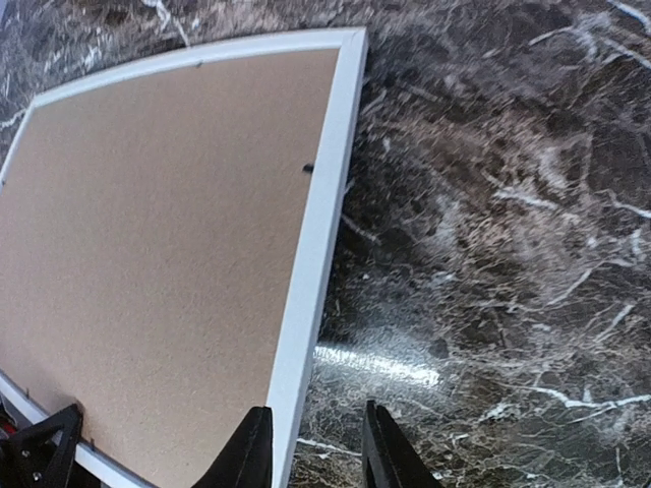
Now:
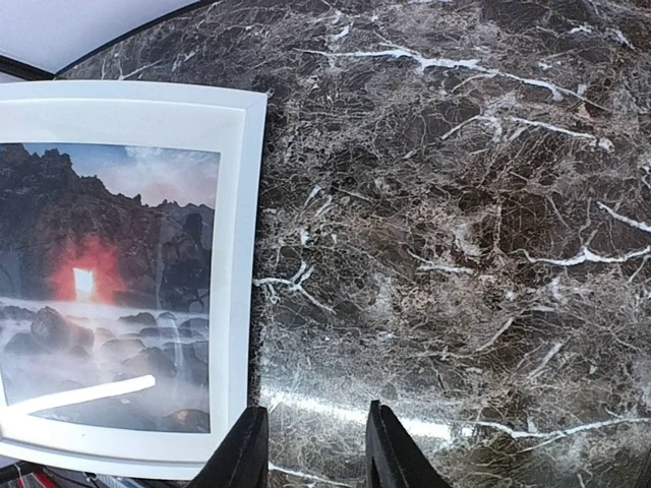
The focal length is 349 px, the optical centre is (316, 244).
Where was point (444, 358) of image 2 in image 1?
[510, 310]
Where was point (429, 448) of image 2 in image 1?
[476, 417]
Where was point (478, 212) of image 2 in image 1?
[567, 138]
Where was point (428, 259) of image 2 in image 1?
[507, 185]
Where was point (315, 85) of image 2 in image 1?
out of view
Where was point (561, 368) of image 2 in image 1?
[627, 333]
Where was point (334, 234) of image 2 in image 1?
[386, 139]
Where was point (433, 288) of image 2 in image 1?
[509, 222]
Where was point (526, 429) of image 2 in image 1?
[581, 398]
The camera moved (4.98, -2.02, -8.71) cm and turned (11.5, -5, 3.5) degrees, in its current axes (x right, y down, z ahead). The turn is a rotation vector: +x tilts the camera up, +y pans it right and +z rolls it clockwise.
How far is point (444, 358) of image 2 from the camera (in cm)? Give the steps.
Same point in image 1: (510, 310)
Lens distortion: too large to triangulate
Depth ≈ 28.4 cm
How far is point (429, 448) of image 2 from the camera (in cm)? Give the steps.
Same point in image 1: (476, 417)
Lens distortion: too large to triangulate
Depth ≈ 28.3 cm
